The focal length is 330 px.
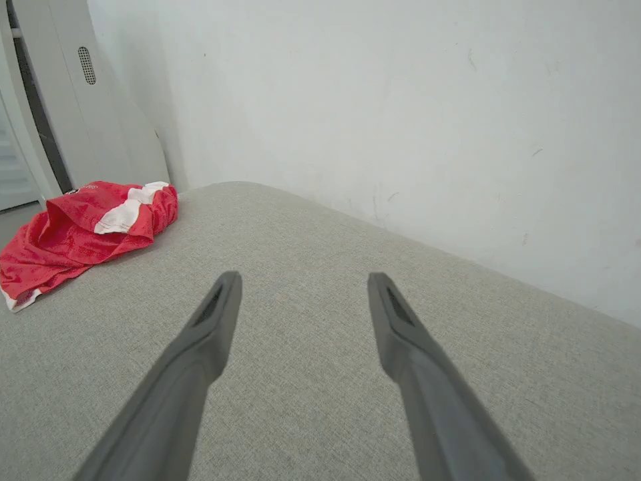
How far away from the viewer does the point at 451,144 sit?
531 millimetres

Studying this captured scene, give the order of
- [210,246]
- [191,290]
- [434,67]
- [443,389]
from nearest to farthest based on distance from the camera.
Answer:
[443,389]
[191,290]
[210,246]
[434,67]

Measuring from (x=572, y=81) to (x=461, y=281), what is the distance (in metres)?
0.29

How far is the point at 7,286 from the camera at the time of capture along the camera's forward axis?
33.2 cm

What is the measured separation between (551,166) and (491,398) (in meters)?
0.36

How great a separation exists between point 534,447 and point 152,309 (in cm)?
32.0

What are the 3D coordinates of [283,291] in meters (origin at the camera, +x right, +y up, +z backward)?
(-0.037, -0.051, -0.324)

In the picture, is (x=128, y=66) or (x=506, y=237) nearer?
(x=506, y=237)

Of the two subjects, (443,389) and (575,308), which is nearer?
(443,389)

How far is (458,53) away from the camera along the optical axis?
48.3 centimetres

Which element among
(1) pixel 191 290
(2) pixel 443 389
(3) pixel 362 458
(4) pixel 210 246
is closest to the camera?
(2) pixel 443 389

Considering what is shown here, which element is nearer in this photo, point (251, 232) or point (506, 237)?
point (251, 232)

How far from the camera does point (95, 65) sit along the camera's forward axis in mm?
836

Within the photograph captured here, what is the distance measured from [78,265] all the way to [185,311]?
0.17m

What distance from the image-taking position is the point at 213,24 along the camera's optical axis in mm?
784

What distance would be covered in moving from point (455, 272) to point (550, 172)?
0.22m

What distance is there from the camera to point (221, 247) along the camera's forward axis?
1.318 ft

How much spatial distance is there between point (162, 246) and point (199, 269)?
8.1 cm

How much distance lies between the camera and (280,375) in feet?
0.78

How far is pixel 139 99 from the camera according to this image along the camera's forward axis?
3.772 ft

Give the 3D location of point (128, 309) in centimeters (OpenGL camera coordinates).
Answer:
(-18.5, -6.6, -30.4)

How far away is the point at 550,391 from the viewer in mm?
235

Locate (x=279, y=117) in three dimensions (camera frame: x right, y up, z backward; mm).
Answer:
(-92, 274, -750)
